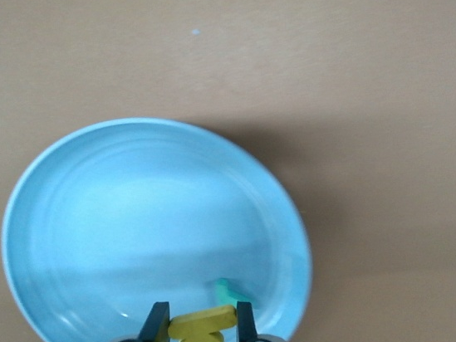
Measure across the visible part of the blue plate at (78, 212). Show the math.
Physical size ≈ 18.4 cm
Edges: (1, 247), (300, 221)
Apparent size = sqrt((300 - 1)^2 + (247 - 221)^2) = 300 px
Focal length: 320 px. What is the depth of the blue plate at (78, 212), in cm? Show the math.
Distance = focal length * physical size / apparent size = 320 * 18.4 / 300 = 19.6 cm
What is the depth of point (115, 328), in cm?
23.5
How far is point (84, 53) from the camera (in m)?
0.189
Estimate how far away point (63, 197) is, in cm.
20.5
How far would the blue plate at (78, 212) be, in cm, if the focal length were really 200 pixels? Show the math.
Distance = focal length * physical size / apparent size = 200 * 18.4 / 300 = 12.3 cm
